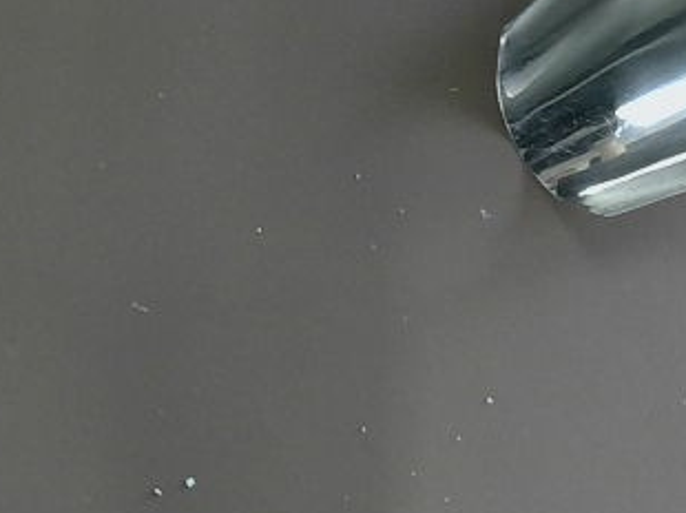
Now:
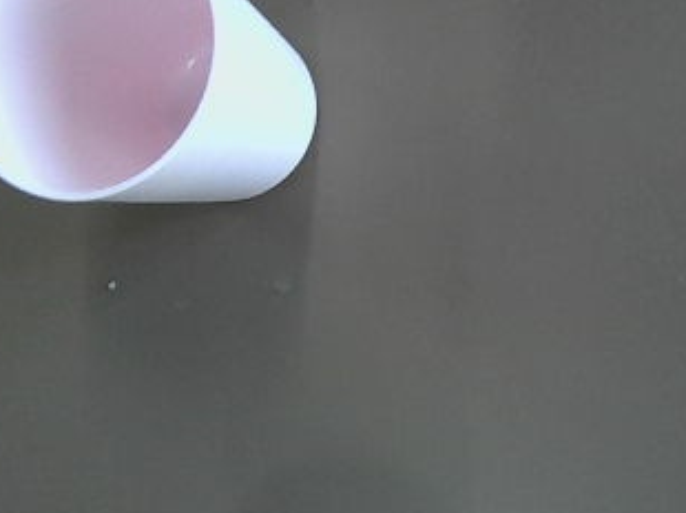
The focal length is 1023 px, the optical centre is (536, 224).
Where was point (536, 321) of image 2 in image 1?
out of view
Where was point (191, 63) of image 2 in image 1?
out of view
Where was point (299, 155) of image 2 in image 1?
out of view
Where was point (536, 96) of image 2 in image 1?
out of view
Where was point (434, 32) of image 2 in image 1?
out of view
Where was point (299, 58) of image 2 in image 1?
out of view
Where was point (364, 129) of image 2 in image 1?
out of view
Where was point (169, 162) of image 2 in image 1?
out of view
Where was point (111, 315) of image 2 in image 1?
out of view
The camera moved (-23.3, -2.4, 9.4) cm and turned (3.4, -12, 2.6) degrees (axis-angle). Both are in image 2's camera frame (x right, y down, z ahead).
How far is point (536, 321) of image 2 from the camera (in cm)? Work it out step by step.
Match in image 1: out of view, so can't triangulate
Estimated depth ≈ 30.2 cm
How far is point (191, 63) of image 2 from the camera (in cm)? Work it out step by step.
Match in image 1: out of view, so can't triangulate
Estimated depth ≈ 33.0 cm
